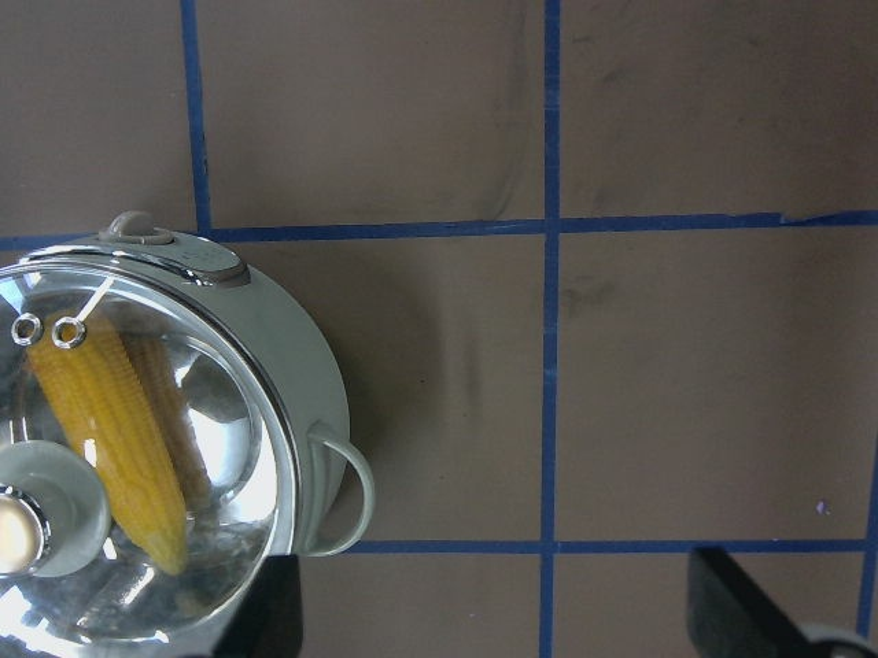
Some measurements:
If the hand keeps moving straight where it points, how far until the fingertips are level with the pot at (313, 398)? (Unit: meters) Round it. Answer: The pot at (313, 398): 0.20m.
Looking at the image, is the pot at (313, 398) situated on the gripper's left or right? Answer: Going by the photo, left.
